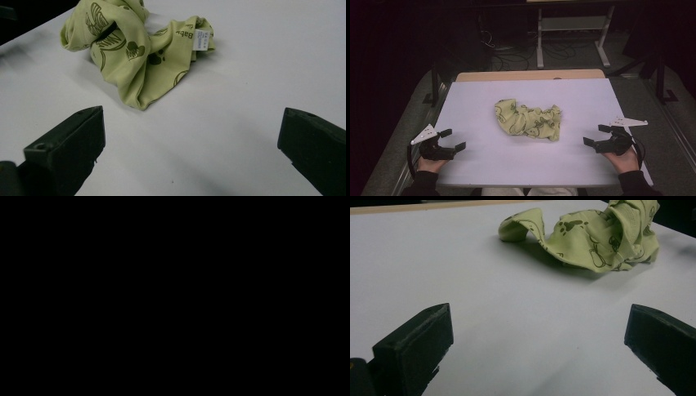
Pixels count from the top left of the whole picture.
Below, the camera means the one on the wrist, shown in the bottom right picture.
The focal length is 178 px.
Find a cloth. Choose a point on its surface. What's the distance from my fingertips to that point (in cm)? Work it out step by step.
Where the fingertips would meet: at (537, 310), depth ≈ 11.4 cm
Cloth: at (590, 240), depth ≈ 26.2 cm
Ahead = object depth − fingertip depth = 26.2 − 11.4 = 14.8 cm
Right of the fingertips ≈ 9.0 cm
Down from the fingertips ≈ -9.3 cm
Straight-line distance = √(ahead² + right² + down²) = √(14.8² + 9.0² + (-9.3)²) = 19.7 cm
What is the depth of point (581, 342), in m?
0.184
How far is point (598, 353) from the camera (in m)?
0.178
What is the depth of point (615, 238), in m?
0.258
